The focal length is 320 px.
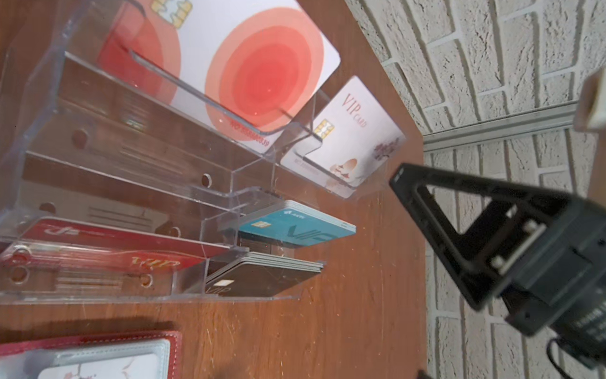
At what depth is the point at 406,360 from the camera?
1.803 ft

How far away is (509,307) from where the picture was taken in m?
0.188

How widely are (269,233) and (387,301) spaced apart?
0.359 m

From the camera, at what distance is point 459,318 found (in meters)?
0.698

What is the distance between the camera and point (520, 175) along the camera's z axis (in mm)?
728

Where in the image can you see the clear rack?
(11, 188)

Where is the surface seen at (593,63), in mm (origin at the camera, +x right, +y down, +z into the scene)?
(458, -186, 612)

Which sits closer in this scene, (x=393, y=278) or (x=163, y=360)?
(x=163, y=360)

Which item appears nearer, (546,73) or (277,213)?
(277,213)

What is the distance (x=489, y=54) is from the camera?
594 mm

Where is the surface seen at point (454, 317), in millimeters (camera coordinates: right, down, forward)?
(302, 248, 702)

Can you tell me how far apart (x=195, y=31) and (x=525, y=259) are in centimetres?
17.2

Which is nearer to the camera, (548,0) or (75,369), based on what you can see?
(75,369)

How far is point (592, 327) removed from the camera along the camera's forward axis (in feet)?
0.638

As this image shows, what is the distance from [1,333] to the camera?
0.369 ft

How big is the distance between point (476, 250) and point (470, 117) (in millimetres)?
644

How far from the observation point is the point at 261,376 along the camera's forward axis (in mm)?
247

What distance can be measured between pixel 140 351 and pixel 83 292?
0.131 feet
